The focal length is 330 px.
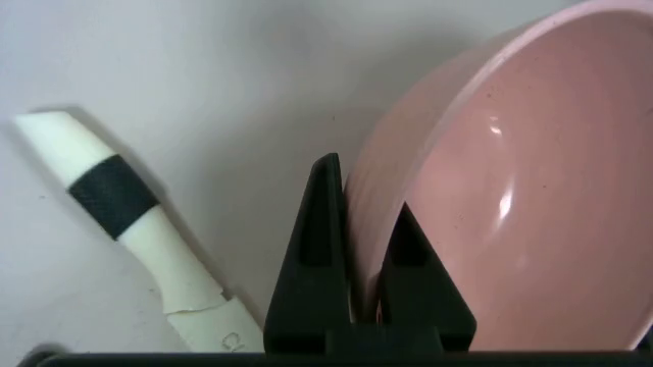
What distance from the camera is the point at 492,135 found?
0.495 ft

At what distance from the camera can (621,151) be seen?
0.134m

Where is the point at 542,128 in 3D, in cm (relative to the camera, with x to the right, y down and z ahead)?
(9.5, -2.7, 14.4)

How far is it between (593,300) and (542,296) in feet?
0.062

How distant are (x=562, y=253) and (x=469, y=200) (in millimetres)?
49

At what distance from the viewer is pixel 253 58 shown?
162 mm

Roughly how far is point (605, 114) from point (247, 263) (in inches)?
6.42

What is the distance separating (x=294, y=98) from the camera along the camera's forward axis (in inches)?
6.61

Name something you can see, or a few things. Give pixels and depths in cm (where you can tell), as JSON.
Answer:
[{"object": "bowl", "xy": [510, 174], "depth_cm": 15.8}, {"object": "black band", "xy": [113, 197]}]

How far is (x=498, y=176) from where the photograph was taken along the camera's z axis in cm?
15.8

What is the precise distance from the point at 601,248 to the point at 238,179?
167 mm

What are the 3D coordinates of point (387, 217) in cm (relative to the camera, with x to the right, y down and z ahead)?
(1.4, 0.6, 7.3)

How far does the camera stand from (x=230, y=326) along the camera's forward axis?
0.147 metres

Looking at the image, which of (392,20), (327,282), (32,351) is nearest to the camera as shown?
(327,282)

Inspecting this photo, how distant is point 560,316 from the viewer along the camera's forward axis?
151 mm

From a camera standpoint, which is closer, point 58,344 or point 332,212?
point 332,212

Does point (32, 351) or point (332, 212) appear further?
point (32, 351)

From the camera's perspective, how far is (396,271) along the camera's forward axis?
0.247ft
